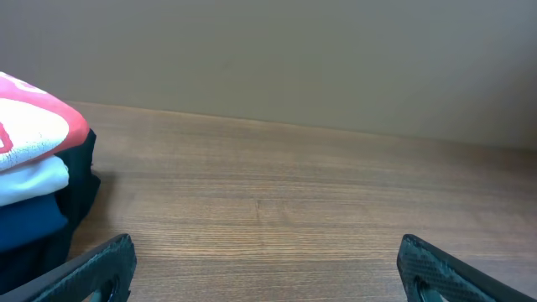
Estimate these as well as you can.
Q: how much left or right till im lined up with the red garment located at (44, 127)
[millimeters]
A: Left: 161 mm
Q: From the wrist camera's point of view, how high or low is the red garment located at (44, 127) relative to the gripper's aim? [millimeters]
A: Up: 3 mm
Q: how much further forward from the jaw tips to the red garment located at (44, 127)
[millimeters]
A: Approx. 110 mm
